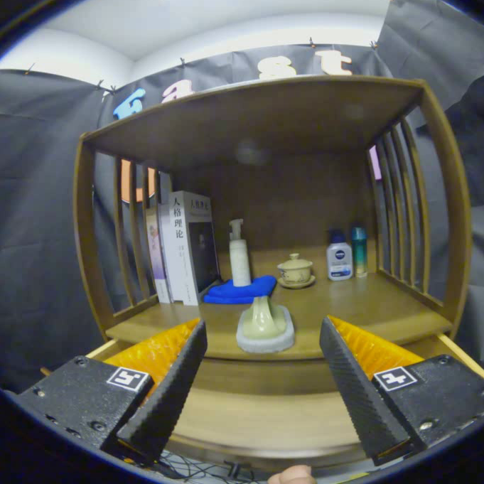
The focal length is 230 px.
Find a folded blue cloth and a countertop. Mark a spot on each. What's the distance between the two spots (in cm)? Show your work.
Folded blue cloth: pixel (241, 290), depth ≈ 46.9 cm
Countertop: pixel (374, 306), depth ≈ 34.6 cm
Difference in the image plane ≈ 24.2 cm
Depth difference = 46.9 − 34.6 = 12.3 cm
Total distance = √(difference in the image plane² + depth difference²) = √(24.2² + 12.3²) = 27.1 cm
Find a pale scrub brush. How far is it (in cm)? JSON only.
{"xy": [265, 326], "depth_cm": 25.8}
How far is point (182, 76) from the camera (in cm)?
94.4
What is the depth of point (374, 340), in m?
0.10
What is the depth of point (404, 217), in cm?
38.9
